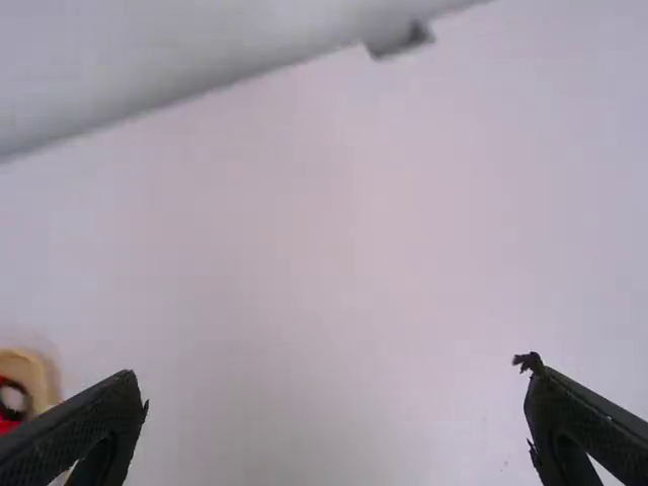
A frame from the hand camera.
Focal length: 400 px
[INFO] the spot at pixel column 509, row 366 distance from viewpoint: 24.6 centimetres
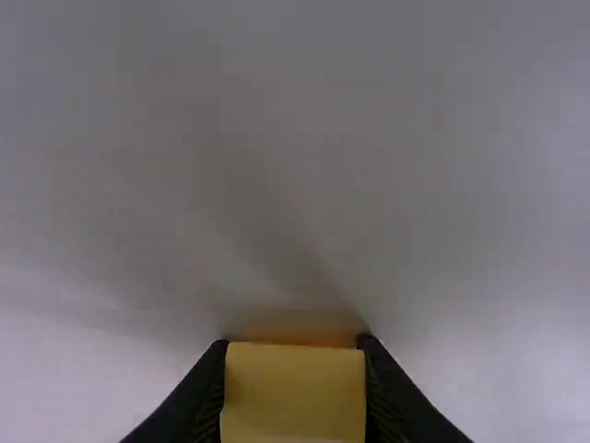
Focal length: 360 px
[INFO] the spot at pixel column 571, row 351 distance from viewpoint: 11.4 centimetres
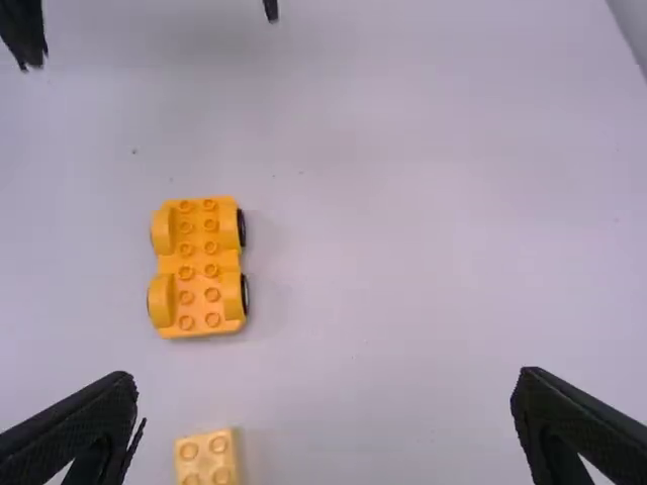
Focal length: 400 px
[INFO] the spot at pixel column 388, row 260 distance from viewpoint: 28.7 centimetres
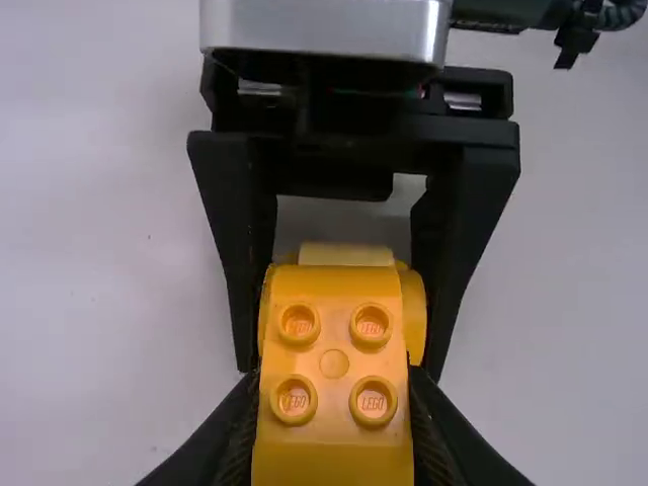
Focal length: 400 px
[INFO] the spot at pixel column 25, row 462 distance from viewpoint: 12.7 centimetres
